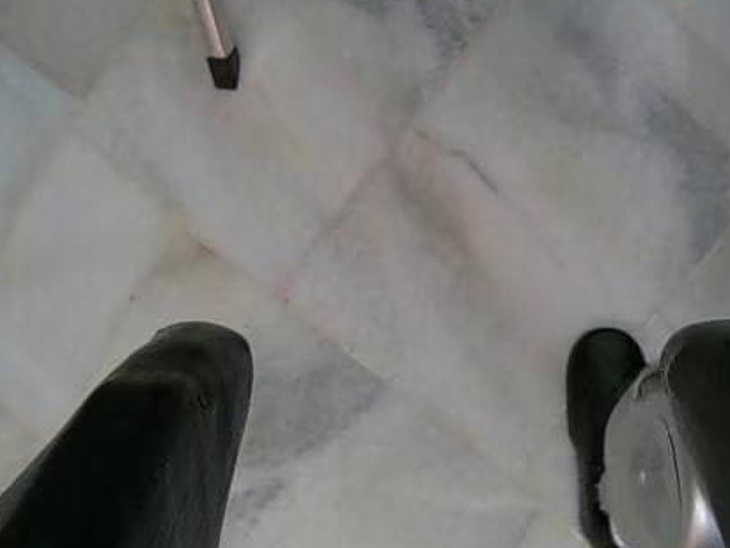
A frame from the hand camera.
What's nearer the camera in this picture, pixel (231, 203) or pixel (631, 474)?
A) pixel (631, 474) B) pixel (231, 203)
A) pixel (631, 474)

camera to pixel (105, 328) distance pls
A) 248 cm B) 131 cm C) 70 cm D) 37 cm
C) 70 cm

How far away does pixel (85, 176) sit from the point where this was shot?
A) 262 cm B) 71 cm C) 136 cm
B) 71 cm

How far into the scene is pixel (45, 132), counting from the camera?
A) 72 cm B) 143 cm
A) 72 cm

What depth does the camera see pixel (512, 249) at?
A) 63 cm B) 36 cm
A) 63 cm

